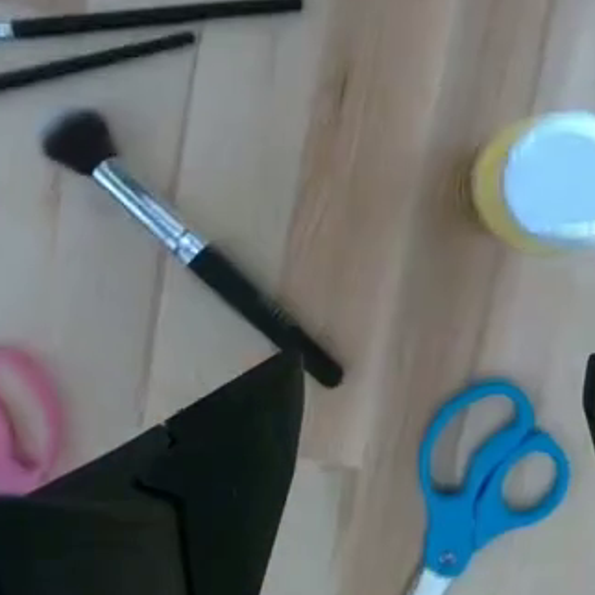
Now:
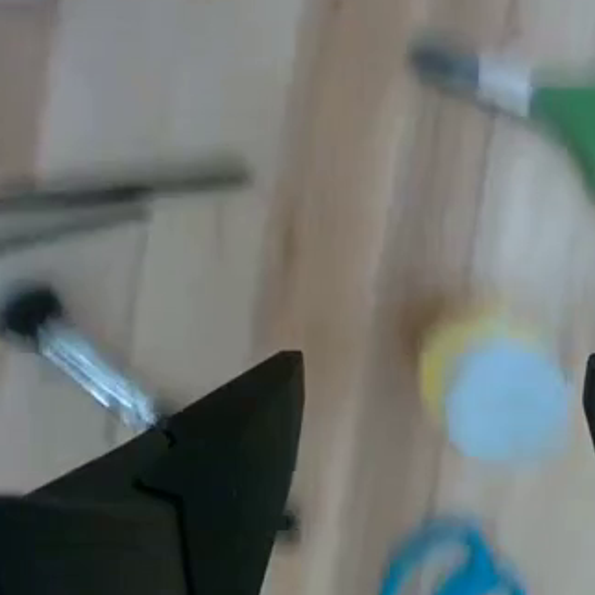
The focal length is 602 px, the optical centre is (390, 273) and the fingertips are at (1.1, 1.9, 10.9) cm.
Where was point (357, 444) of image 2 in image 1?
[403, 291]
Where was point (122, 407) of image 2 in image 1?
[172, 237]
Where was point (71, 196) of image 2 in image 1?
[121, 22]
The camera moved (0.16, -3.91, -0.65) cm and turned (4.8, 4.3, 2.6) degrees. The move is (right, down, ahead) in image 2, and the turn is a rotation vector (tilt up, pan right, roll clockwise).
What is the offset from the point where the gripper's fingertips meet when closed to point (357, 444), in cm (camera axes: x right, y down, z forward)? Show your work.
Match in image 1: (403, 291)
Lens distortion: small
Corrected for the turn = (403, 291) rotated by (-4.8, -4.3, -2.6) degrees = (360, 342)
Disparity in y = 342 - 444 = -102 px
Pixels from centre = 342 - 273 = 69 px
Depth = (focal length * move down - pixels from centre * move ahead) / disparity = (602 * (-3.91) - 69 * (-0.65)) / (-102) = (-2353.82 - (-44.85)) / (-102) = -2308.97 / (-102) = 22.6 cm
Right of the camera = (x - centre x) * depth / focal length = (357 - 390) * 22.6 / 602 = -1.2 cm
Down from the camera = (y - centre y) * depth / focal length = (444 - 273) * 22.6 / 602 = 6.4 cm
Offset = (right, down, depth) - fingertips = (-1.2, 6.4, 22.6) - (1.1, 1.9, 10.9) = (-2.3, 4.5, 11.7) cm
Between the fingers? no
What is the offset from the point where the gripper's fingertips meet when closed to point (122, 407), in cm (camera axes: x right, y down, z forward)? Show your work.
Match in image 1: (172, 237)
Lens distortion: small
Corrected for the turn = (172, 237) rotated by (-4.8, -4.3, -2.6) degrees = (119, 298)
Disparity in y = 298 - 407 = -109 px
Pixels from centre = 298 - 273 = 25 px
Depth = (focal length * move down - pixels from centre * move ahead) / disparity = (602 * (-3.91) - 25 * (-0.65)) / (-109) = (-2353.82 - (-16.25)) / (-109) = -2337.57 / (-109) = 21.4 cm
Right of the camera = (x - centre x) * depth / focal length = (122 - 390) * 21.4 / 602 = -9.5 cm
Down from the camera = (y - centre y) * depth / focal length = (407 - 273) * 21.4 / 602 = 4.8 cm
Offset = (right, down, depth) - fingertips = (-9.5, 4.8, 21.4) - (1.1, 1.9, 10.9) = (-10.6, 2.9, 10.5) cm
Between the fingers? no
